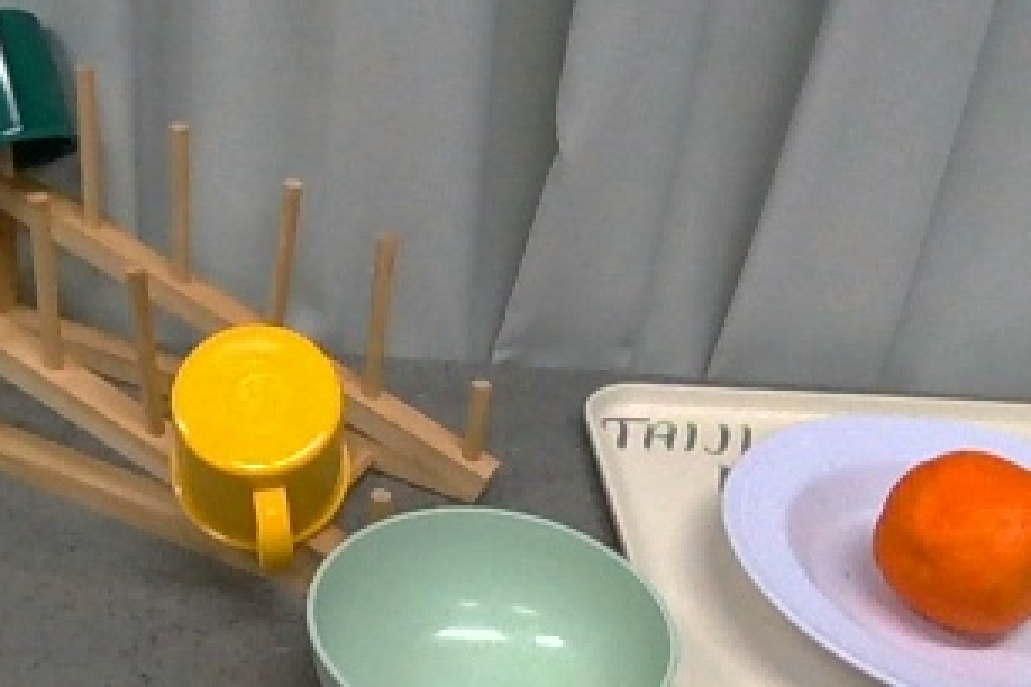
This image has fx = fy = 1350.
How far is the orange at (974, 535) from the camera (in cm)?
56.9
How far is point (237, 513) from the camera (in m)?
0.538
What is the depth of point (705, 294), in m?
0.763
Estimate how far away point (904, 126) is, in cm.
68.3
